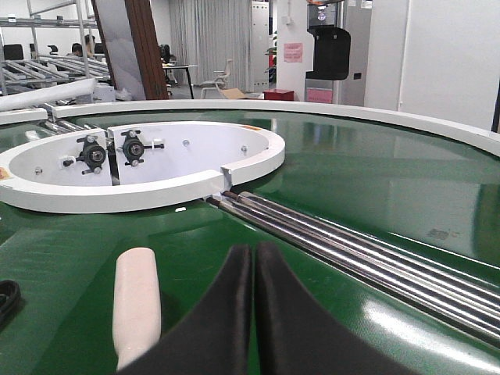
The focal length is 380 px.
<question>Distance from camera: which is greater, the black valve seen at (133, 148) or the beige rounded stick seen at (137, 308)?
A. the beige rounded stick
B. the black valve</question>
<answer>B. the black valve</answer>
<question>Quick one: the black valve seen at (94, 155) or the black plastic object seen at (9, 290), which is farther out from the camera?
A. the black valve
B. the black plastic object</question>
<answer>A. the black valve</answer>
